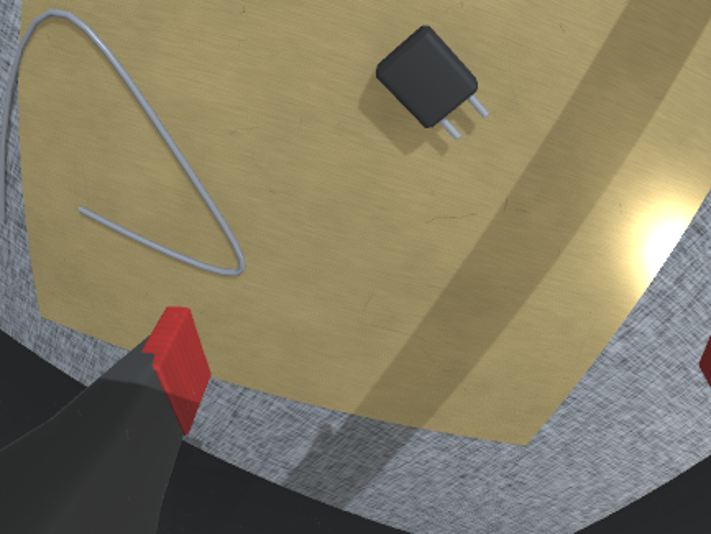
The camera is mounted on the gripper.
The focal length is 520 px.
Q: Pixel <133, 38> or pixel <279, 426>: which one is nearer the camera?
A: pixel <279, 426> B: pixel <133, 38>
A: B: pixel <133, 38>
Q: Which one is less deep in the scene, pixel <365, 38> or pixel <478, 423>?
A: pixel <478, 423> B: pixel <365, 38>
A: B: pixel <365, 38>
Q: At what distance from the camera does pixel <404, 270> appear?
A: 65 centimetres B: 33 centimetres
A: B: 33 centimetres
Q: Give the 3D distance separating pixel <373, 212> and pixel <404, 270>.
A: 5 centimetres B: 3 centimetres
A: A: 5 centimetres
